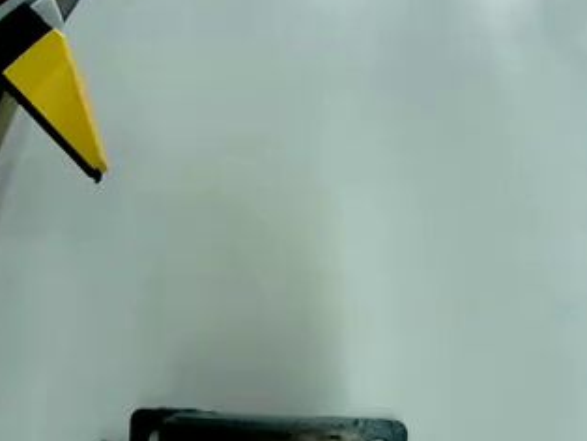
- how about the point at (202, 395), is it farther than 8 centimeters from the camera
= yep
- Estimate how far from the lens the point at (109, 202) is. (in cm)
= 22.9
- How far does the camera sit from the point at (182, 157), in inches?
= 9.5
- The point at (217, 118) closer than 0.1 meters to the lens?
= nope
